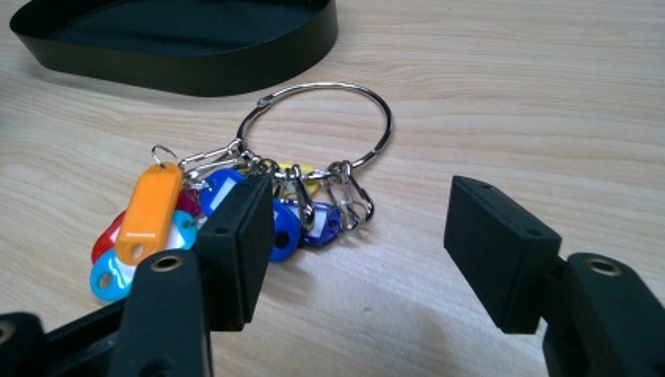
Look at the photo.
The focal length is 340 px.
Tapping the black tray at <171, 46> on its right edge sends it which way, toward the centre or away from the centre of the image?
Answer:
Away from the centre.
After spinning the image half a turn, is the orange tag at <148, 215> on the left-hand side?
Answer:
No.
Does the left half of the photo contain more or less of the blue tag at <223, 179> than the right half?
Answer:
More.
